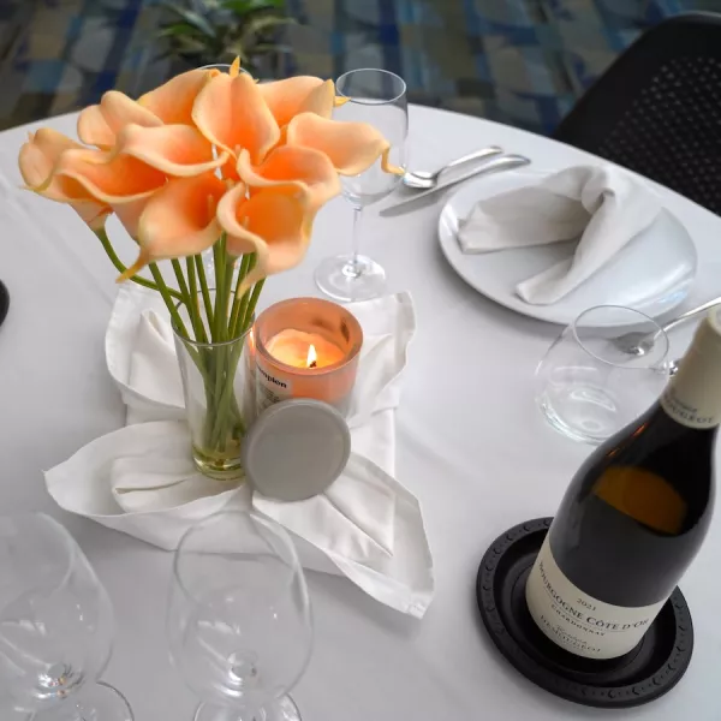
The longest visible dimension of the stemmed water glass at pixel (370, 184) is 22 centimeters.
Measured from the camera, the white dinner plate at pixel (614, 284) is 122 centimeters away.
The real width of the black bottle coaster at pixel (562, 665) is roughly 17 centimeters.
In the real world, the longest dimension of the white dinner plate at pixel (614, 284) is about 26 centimeters.
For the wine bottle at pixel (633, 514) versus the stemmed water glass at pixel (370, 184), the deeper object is the stemmed water glass.
